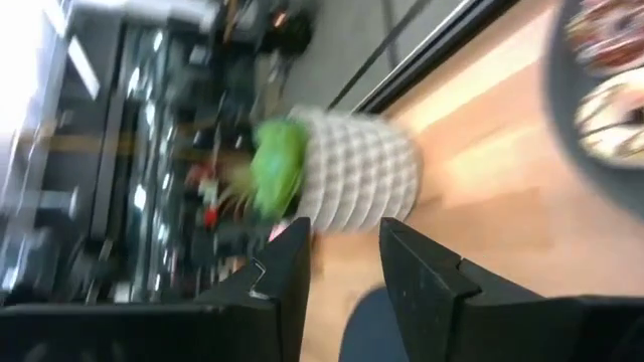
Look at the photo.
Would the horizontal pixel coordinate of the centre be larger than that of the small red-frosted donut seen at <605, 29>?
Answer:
No.
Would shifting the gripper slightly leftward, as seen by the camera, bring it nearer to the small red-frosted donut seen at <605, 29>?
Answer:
No.
